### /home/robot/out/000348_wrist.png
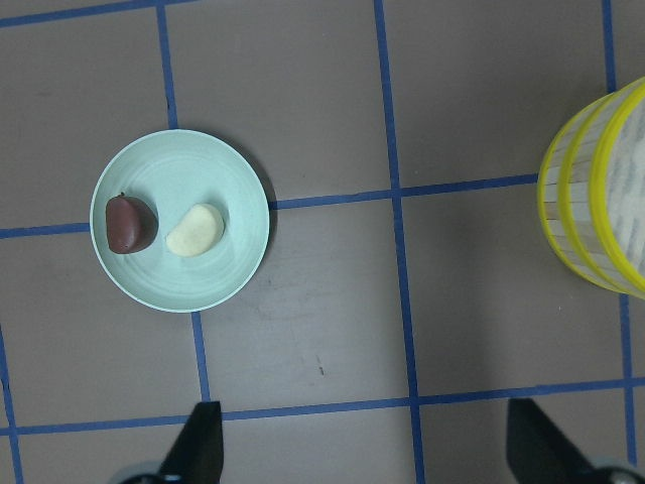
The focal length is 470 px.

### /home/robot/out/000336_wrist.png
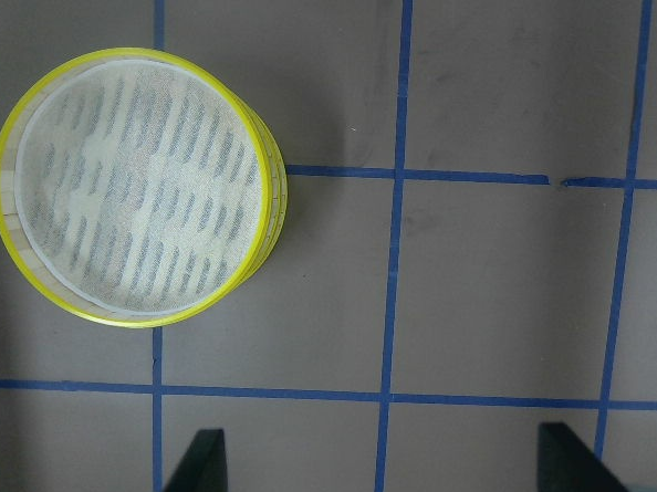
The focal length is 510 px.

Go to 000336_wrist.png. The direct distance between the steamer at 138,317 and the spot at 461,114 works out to 14 in.
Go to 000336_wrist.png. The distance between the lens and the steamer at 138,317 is 17 in.
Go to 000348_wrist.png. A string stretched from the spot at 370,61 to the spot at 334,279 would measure 10 in.
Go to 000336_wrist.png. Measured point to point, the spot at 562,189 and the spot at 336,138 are 9 in apart.
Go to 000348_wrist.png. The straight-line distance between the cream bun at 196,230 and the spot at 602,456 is 21 in.
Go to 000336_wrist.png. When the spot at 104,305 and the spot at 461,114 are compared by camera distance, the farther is the spot at 461,114.
